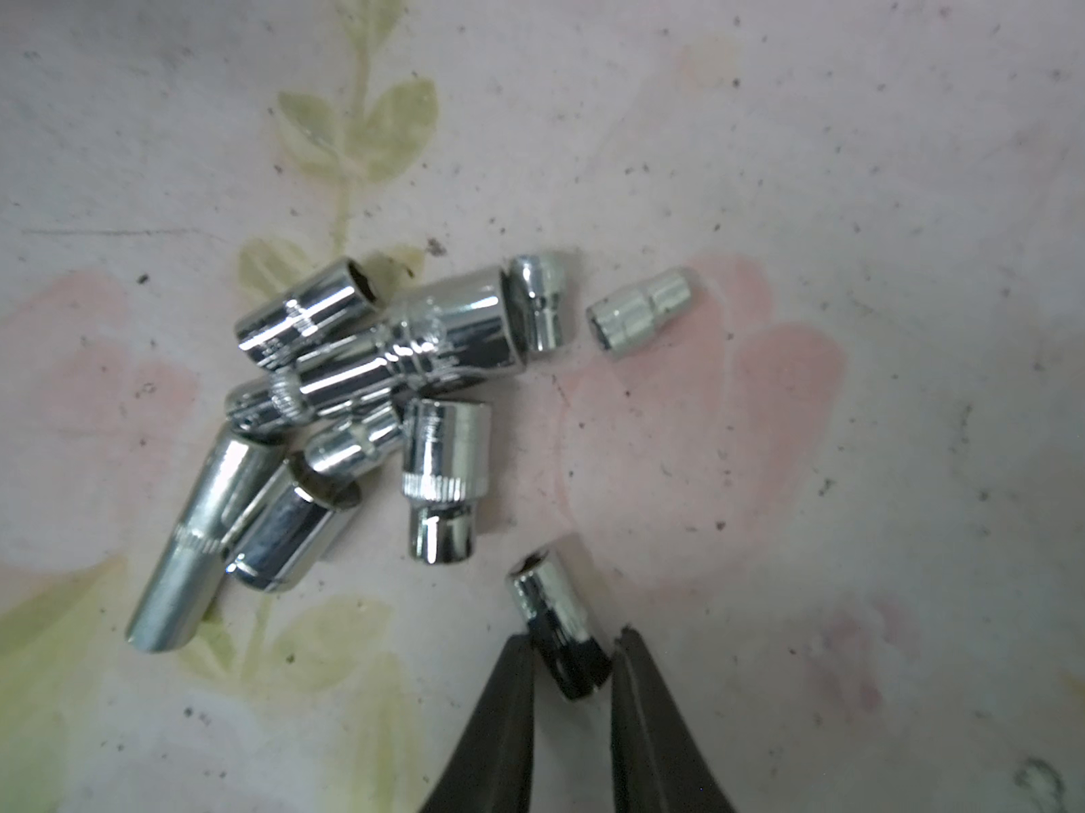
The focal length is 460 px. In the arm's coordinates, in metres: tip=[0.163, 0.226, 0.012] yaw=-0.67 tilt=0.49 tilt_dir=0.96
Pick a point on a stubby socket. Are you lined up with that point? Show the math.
Stubby socket: at (331, 300)
Going straight down, the gripper lands at: (569, 660)
Offset right in the picture ≈ -0.048 m
Offset up in the picture ≈ 0.068 m
Picture right, in the arm's axes = (cos(yaw), sin(yaw)) = (cos(-0.67), sin(-0.67)) = (0.784, -0.621)
Picture up, in the arm's axes = (-sin(yaw), cos(yaw)) = (0.621, 0.784)
Move = offset right × picture right + offset up × picture up = -0.048 × (0.784, -0.621) + 0.068 × (0.621, 0.784) = (0.005, 0.083) m
Goal = tip + move = (0.163, 0.226) + (0.005, 0.083) = (0.168, 0.309) m
Length of the move = √(0.005² + 0.083²) = 0.083 m
Lined up (within 0.02 m)? 0.083 ≥ 0.02, so no
